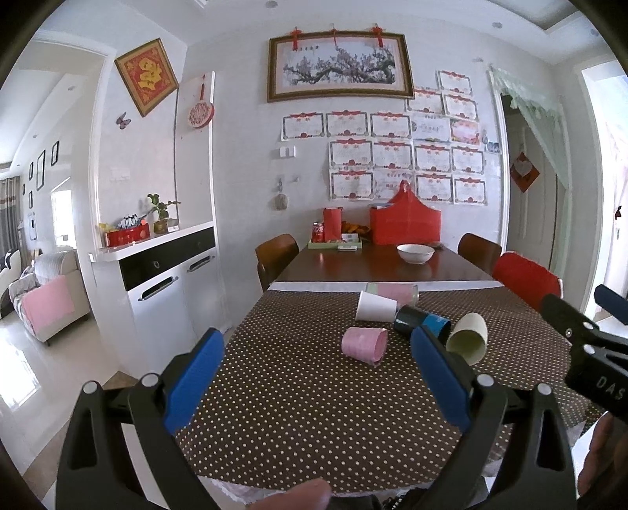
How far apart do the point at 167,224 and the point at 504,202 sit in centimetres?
223.6

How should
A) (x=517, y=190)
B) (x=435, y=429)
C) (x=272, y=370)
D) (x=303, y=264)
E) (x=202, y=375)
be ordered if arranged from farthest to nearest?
(x=517, y=190) > (x=303, y=264) > (x=272, y=370) > (x=435, y=429) > (x=202, y=375)

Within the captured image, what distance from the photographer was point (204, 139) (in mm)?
1451

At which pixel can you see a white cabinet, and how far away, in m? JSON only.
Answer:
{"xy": [157, 283], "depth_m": 1.050}

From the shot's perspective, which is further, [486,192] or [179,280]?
[486,192]

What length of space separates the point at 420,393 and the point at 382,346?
0.403 feet

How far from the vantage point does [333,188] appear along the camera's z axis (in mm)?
1491

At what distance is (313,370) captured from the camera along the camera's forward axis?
403 mm

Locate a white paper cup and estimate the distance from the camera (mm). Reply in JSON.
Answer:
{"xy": [375, 307], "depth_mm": 530}

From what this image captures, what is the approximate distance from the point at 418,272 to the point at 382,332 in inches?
21.59

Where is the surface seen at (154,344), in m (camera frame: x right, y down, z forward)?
(-0.844, 0.432, 1.003)

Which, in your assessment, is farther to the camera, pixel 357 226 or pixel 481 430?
pixel 357 226

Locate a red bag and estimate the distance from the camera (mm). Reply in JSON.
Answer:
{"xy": [404, 224], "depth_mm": 1292}

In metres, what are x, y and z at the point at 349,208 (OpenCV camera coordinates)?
(0.212, -0.347, 1.515)

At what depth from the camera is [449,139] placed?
1.284 meters

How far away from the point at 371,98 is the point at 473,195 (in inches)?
37.62

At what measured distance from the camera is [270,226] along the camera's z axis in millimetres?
1614

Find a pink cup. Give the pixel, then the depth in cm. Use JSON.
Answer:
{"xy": [363, 345], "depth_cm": 39.3}

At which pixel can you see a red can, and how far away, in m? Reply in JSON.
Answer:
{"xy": [317, 232], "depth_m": 1.390}

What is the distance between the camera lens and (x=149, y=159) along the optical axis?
125.4 cm

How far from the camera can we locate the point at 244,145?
1.472 meters

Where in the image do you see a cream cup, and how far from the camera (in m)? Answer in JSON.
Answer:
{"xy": [469, 339], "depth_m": 0.390}

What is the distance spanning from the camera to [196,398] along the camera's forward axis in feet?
0.251
